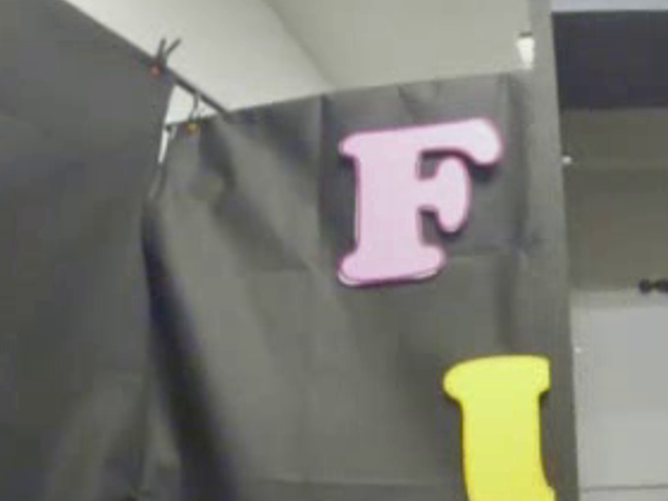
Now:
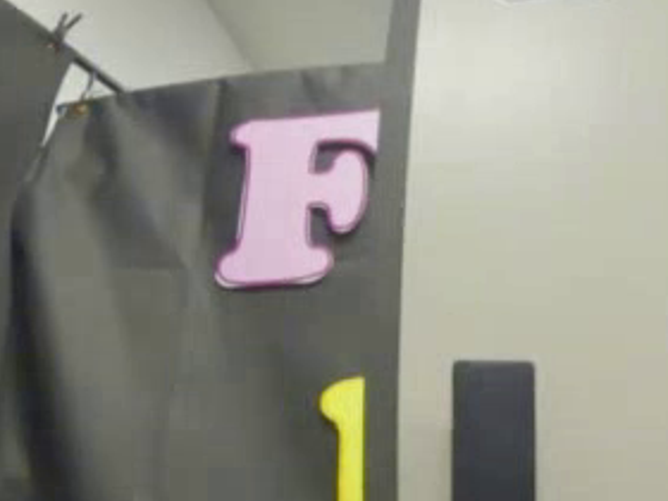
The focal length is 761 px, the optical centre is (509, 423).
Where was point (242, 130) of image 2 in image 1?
[349, 142]
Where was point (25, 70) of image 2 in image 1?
[134, 93]
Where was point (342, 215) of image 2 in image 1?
[449, 217]
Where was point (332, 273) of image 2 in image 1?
[445, 268]
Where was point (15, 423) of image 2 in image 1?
[163, 414]
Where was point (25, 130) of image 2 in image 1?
[141, 148]
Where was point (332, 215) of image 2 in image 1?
[440, 217]
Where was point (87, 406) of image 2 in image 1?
[231, 397]
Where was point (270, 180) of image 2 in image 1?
[380, 187]
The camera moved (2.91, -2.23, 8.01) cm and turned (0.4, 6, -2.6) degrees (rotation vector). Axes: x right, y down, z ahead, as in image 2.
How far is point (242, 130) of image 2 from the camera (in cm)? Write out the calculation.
Same point in image 1: (349, 142)
Lens distortion: too large to triangulate
Estimated depth ≈ 71.6 cm
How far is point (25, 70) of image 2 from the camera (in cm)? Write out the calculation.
Same point in image 1: (134, 93)
Lens distortion: too large to triangulate
Estimated depth ≈ 64.0 cm
